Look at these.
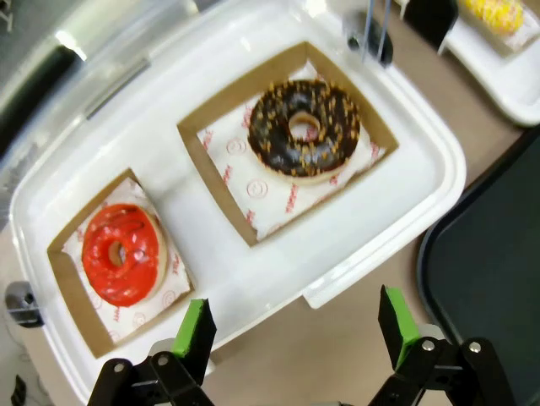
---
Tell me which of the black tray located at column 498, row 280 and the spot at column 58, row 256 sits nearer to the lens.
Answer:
the black tray located at column 498, row 280
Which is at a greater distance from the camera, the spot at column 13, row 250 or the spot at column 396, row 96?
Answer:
the spot at column 13, row 250
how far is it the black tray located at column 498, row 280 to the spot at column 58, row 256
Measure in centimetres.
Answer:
approx. 44.7cm
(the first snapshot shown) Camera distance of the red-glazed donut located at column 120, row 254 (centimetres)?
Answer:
approx. 26.2cm
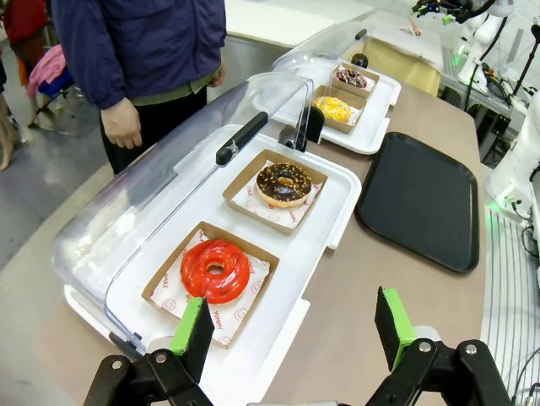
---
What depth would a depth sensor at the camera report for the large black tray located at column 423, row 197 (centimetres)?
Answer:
approx. 57.5cm
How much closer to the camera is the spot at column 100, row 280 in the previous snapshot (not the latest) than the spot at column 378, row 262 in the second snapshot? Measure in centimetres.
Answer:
22.1cm
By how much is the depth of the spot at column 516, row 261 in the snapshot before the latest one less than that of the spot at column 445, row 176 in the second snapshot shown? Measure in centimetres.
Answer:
41.1cm
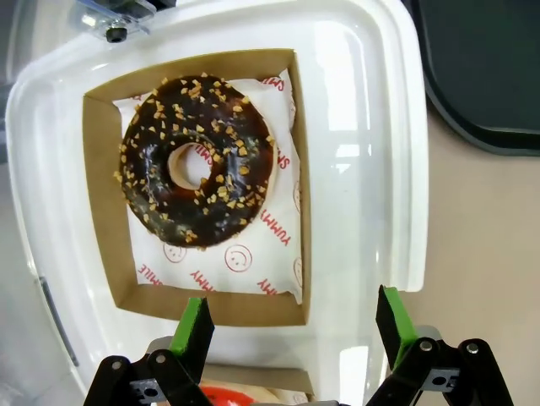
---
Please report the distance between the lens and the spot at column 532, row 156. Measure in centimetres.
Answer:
approx. 14.2cm
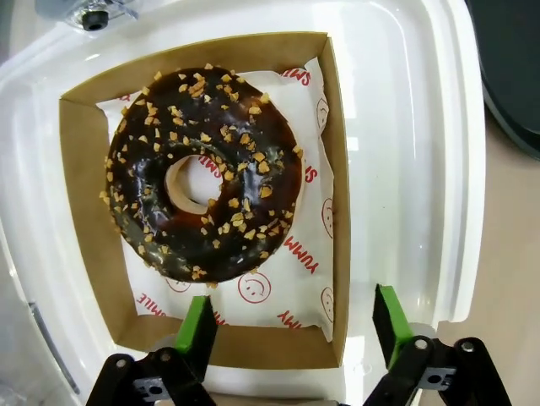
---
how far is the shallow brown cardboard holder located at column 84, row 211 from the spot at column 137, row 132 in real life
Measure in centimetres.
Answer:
approx. 5.8cm
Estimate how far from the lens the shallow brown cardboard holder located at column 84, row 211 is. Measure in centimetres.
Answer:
approx. 13.9cm
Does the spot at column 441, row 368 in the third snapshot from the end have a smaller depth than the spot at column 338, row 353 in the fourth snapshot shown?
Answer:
yes
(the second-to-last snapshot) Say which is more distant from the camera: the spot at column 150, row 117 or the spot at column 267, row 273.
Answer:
the spot at column 267, row 273
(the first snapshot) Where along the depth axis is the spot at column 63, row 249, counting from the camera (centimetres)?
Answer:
approx. 28.4cm
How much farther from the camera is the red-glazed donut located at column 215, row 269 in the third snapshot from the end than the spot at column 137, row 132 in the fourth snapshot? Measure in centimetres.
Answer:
28.1cm
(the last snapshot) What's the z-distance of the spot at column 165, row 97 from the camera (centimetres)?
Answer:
approx. 11.3cm
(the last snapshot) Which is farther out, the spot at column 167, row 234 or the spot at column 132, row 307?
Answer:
the spot at column 132, row 307
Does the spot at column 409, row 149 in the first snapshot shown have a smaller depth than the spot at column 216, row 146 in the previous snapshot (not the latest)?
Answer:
no
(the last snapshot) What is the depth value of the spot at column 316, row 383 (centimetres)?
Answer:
approx. 17.3cm
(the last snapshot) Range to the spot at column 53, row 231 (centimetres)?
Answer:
approx. 18.3cm
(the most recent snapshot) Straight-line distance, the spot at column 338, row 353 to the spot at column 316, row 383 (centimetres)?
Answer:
approx. 6.0cm
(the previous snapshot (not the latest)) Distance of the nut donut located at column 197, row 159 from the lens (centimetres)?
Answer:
approx. 18.4cm
